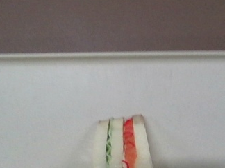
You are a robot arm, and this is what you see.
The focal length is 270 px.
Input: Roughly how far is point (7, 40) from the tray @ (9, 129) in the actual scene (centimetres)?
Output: 8.9
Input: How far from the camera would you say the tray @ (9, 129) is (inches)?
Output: 10.9
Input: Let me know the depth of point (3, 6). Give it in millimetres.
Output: 293
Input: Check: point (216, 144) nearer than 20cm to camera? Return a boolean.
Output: False
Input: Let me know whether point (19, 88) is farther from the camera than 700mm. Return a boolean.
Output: False
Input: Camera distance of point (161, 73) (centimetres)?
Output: 27.1
